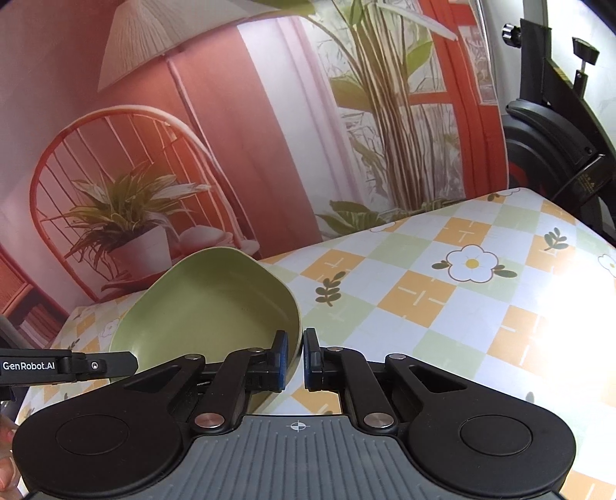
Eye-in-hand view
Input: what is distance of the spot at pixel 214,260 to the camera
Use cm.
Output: 20.0 cm
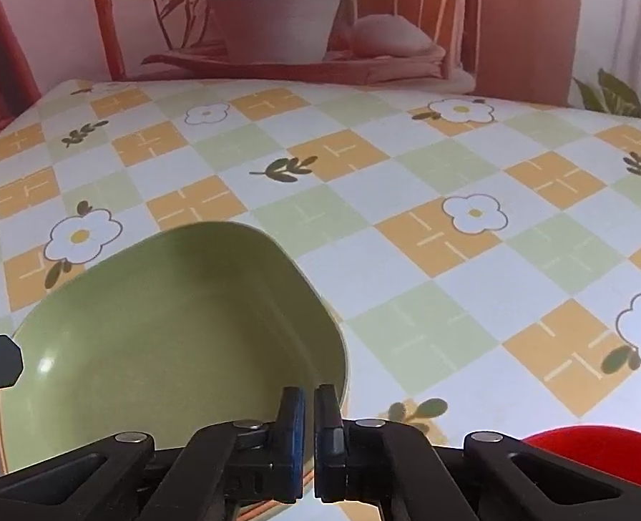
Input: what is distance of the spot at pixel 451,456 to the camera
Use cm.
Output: 8.9 cm
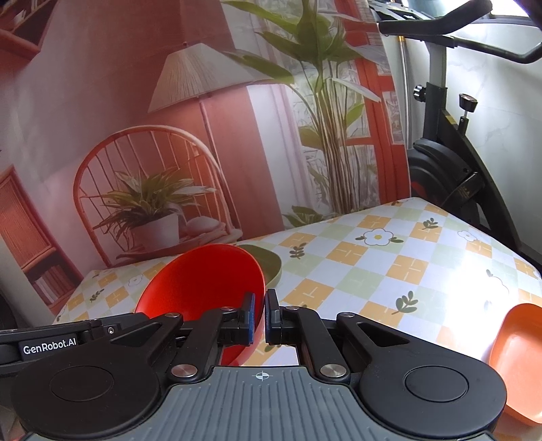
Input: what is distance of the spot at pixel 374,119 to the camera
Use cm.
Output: 55.0 cm
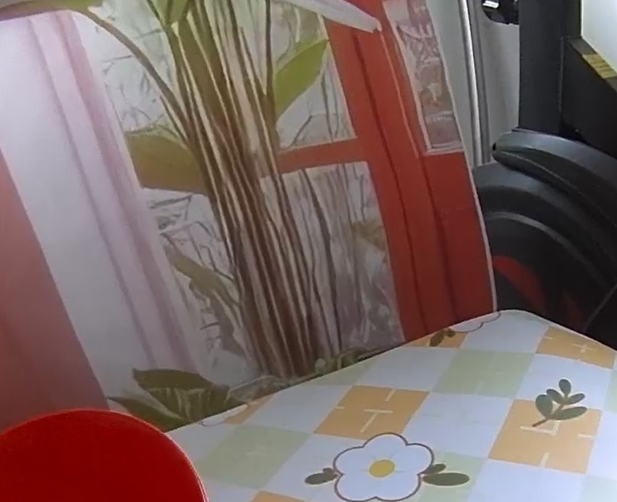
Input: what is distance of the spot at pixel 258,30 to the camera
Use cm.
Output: 48.7 cm
